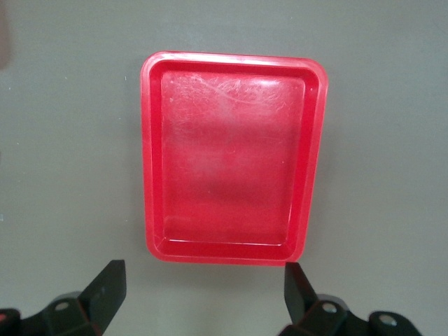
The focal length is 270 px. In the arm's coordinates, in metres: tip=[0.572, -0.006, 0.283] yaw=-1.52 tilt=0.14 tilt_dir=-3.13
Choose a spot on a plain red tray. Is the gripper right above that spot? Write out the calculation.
Plain red tray: at (232, 122)
Spot straight below the gripper: (218, 161)
Error right in the image ≈ 0.024 m
Error up in the image ≈ 0.063 m
Image right, in the arm's axes = (cos(yaw), sin(yaw)) = (cos(-1.52), sin(-1.52)) = (0.051, -0.999)
Image up, in the arm's axes = (-sin(yaw), cos(yaw)) = (0.999, 0.051)
Move = error right × image right + error up × image up = 0.024 × (0.051, -0.999) + 0.063 × (0.999, 0.051) = (0.064, -0.021) m
New position = tip + move = (0.572, -0.006) + (0.064, -0.021) = (0.636, -0.027) m
Length of the move = √(0.064² + (-0.021)²) = 0.067 m
Lined up (within 0.02 m)? 0.067 ≥ 0.02, so no
